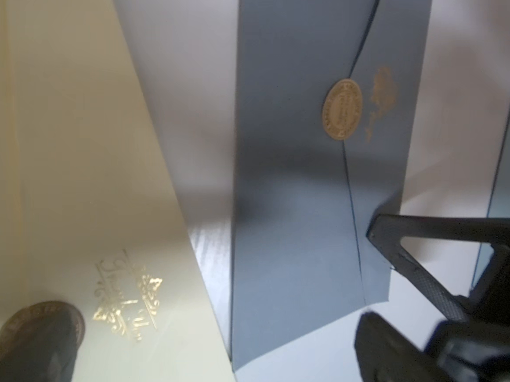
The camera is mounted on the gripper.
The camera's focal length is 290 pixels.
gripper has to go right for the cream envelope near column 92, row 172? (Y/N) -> N
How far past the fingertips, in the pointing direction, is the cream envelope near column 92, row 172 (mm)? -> 20 millimeters
